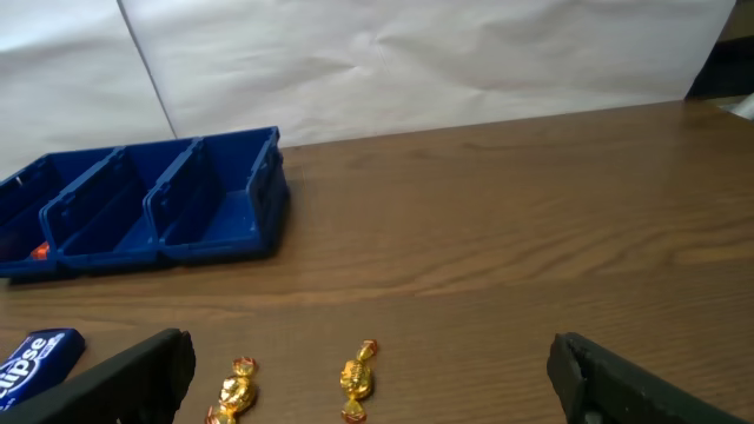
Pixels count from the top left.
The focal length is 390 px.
Input: How much must you move, and which ways, to put your fingers on the blue pack at pixel 35,370? Reply in plain English.
Output: In the tool frame, the blue pack at pixel 35,370 is offset from the fingertips by 24.3 centimeters left, 15.2 centimeters down and 11.0 centimeters forward.
Input: If I want the jaws centered on the gold candy at pixel 357,384 vertically in the wrist view, how far up or down do I go? Reply in plain English.
Output: The tool-frame vertical offset from the gripper line to the gold candy at pixel 357,384 comes out to 14.6 centimeters down.
Input: How much left-right adjustment before the fingers are lined up with the gold candy at pixel 357,384? Reply in plain English.
Output: Seen from the wrist camera, the gold candy at pixel 357,384 is offset from the fingertips by 1.4 centimeters left.
